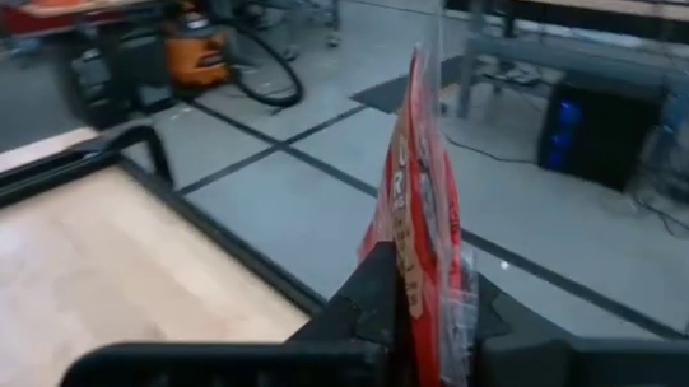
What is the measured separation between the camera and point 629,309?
1.384 meters

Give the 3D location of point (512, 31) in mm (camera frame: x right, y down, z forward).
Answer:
(934, -901, 2239)

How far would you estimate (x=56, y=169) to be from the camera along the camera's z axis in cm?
64.5

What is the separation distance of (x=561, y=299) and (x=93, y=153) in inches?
57.21

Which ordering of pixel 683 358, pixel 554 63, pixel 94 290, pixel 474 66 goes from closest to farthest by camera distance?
1. pixel 683 358
2. pixel 94 290
3. pixel 554 63
4. pixel 474 66

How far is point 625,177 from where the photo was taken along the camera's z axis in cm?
189.5

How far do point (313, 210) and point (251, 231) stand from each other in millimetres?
285

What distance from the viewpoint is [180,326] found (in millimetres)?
427

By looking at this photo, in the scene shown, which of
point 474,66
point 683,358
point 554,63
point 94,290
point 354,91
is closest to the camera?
point 683,358

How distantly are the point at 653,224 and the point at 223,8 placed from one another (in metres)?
3.092

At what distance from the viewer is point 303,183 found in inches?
79.36

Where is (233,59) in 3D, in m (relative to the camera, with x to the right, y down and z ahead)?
(-0.810, -0.986, 3.042)

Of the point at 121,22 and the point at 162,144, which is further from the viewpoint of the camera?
the point at 121,22

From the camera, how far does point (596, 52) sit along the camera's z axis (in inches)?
79.07

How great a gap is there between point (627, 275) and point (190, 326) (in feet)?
5.373

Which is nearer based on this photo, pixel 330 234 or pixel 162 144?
pixel 162 144

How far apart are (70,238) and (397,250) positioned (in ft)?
1.876

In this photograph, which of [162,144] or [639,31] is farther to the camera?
[639,31]

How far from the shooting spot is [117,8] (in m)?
2.540

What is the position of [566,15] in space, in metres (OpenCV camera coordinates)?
(1.057, -0.848, 1.909)

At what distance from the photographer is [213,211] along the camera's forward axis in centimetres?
184.2

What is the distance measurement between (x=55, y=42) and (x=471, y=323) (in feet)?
10.215

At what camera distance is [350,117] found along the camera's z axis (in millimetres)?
2622
